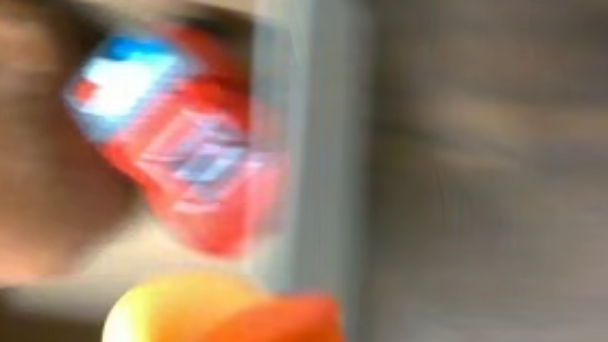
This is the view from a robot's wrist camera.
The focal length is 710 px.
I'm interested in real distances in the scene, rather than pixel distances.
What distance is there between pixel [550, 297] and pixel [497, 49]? about 91 mm
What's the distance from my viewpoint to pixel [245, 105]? about 248 mm
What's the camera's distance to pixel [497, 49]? about 282 mm
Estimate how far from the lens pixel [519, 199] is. about 271 mm
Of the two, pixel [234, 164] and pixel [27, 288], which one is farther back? pixel [27, 288]
